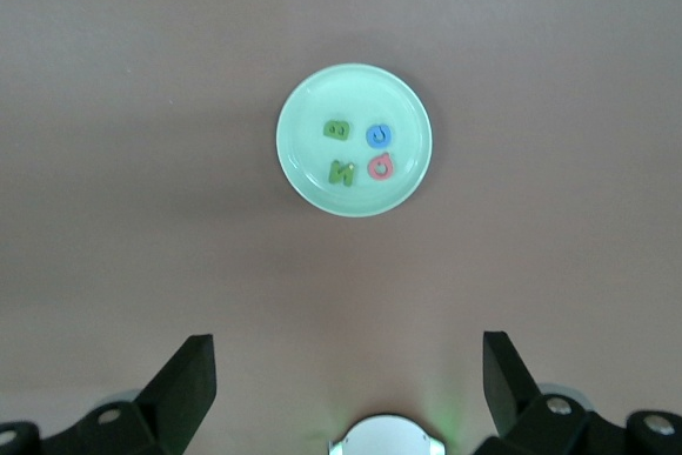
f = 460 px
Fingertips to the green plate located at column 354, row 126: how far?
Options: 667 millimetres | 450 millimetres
450 millimetres
